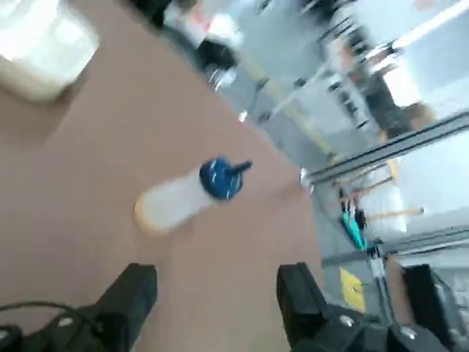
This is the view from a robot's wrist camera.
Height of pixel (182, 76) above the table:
0 mm
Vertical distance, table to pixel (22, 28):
63 mm
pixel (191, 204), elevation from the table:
100 mm
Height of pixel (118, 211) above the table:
0 mm
